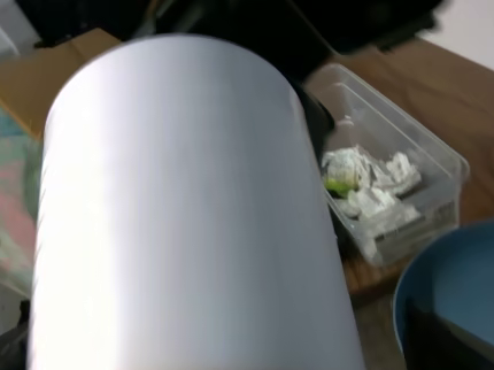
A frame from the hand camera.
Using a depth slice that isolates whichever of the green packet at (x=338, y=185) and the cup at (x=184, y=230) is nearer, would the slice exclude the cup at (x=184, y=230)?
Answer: no
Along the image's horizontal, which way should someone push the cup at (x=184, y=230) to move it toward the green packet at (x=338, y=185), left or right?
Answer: right
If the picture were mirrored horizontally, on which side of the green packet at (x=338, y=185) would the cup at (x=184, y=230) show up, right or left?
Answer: right
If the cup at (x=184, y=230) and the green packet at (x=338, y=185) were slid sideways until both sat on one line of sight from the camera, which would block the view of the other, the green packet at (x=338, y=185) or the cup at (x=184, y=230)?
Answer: the cup
